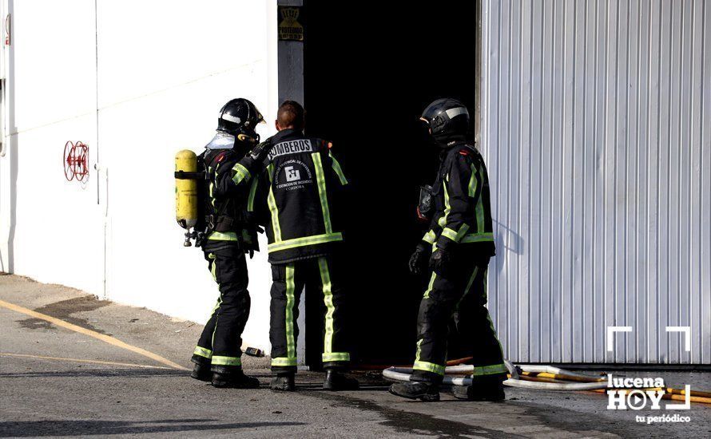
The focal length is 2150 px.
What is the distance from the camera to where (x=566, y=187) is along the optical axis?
17.3 meters

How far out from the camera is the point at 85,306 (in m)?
25.3

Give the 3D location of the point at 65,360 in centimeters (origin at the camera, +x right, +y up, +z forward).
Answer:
(-236, -115, 1752)

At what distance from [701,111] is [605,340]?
201cm

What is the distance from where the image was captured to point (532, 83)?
17.2 metres

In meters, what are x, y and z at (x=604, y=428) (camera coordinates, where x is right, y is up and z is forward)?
(1.41, -1.19, 12.24)

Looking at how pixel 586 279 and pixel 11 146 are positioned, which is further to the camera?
pixel 11 146

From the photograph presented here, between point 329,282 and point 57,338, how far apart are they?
21.4ft

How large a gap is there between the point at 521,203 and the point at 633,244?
0.97 meters

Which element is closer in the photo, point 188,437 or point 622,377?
point 188,437

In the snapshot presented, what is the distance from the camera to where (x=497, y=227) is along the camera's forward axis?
17344 millimetres

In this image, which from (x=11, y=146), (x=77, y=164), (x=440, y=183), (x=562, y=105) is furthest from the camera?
(x=11, y=146)

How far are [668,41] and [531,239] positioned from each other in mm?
1942

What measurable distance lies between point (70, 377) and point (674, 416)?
4.48m

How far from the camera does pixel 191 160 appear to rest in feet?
49.5

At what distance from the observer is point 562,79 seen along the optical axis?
17250 millimetres

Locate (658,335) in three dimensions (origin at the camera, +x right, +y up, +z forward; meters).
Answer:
(2.45, -0.94, 17.41)

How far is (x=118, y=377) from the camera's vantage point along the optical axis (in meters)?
15.6

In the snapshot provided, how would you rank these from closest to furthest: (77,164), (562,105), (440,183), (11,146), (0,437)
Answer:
(0,437)
(440,183)
(562,105)
(77,164)
(11,146)

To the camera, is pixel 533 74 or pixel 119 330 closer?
pixel 533 74

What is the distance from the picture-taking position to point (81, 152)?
27906 millimetres

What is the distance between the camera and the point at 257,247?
606 inches

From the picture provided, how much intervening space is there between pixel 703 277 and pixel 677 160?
3.20 feet
